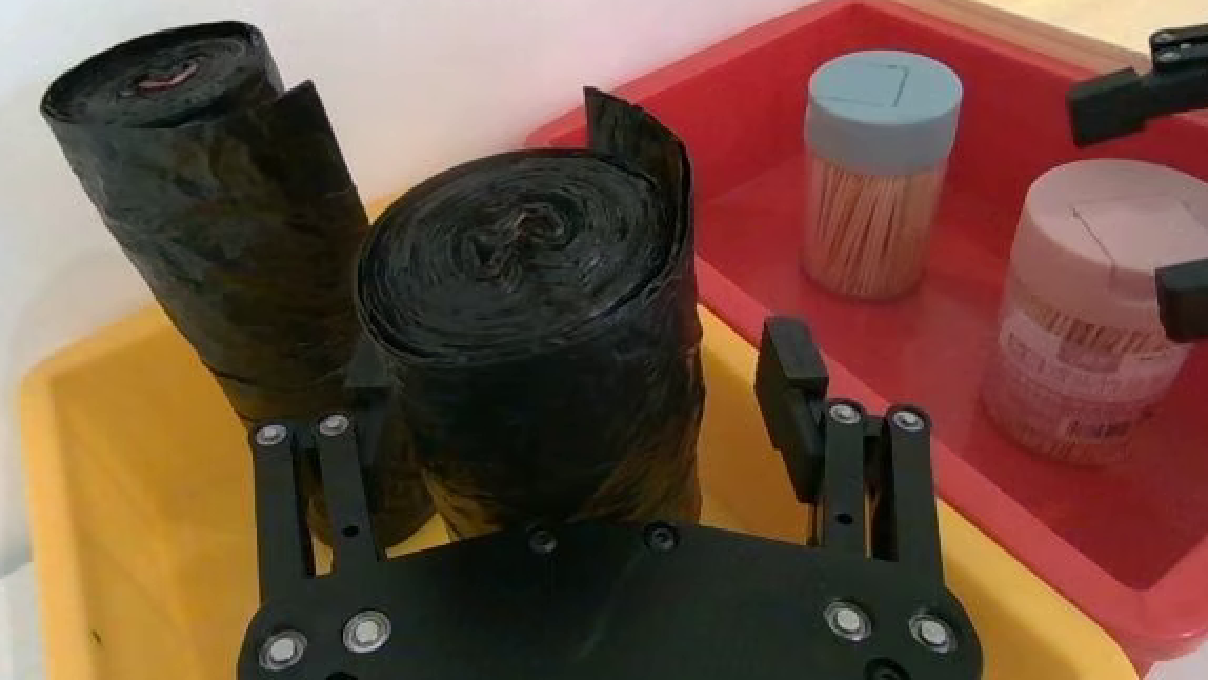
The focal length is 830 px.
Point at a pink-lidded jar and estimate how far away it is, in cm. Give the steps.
Location: (1086, 363)
Endpoints: (1061, 460), (1146, 162)
Apparent size = √((1146 − 1061)² + (460 − 162)²) = 310 px
Physical size ≈ 9.2 cm
Depth = focal length × physical size ÷ apparent size = 830 × 9.2 ÷ 310 = 24.6 cm
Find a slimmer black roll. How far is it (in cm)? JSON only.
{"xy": [211, 169], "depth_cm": 16.9}
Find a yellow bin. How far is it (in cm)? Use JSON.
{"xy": [131, 436], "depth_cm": 26.9}
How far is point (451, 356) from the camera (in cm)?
10.3
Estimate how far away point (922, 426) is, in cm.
14.7
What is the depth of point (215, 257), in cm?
18.2
